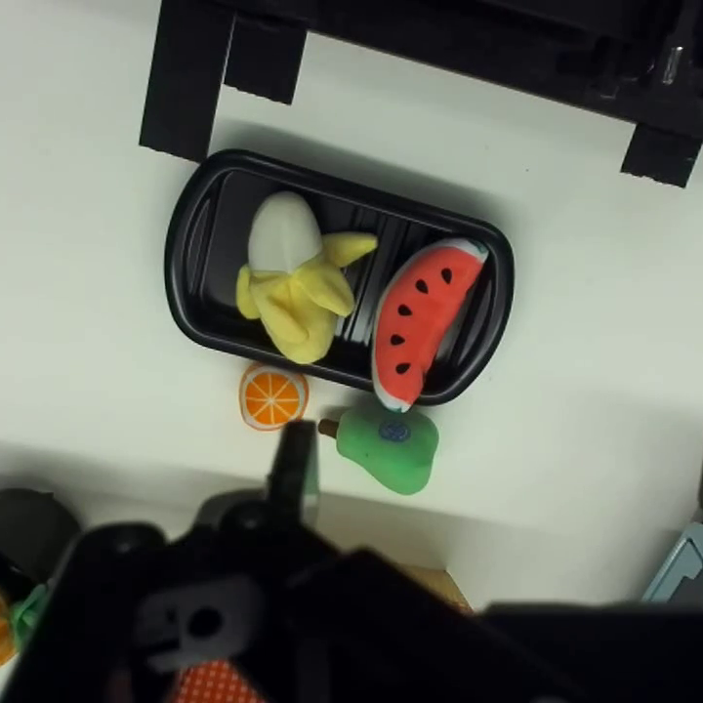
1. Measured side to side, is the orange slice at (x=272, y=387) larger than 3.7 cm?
yes
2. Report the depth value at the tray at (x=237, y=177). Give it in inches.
The distance from the camera to the tray at (x=237, y=177) is 20.4 in.
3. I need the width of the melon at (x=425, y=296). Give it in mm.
From the image, the width of the melon at (x=425, y=296) is estimated at 53 mm.
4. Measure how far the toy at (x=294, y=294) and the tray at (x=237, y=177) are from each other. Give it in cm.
The distance from the toy at (x=294, y=294) to the tray at (x=237, y=177) is 9.6 cm.
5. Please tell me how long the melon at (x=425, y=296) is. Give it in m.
Physically, the melon at (x=425, y=296) is about 0.127 m in length.
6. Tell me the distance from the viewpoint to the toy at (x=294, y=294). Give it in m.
Measured from the camera, the toy at (x=294, y=294) is 0.509 m away.
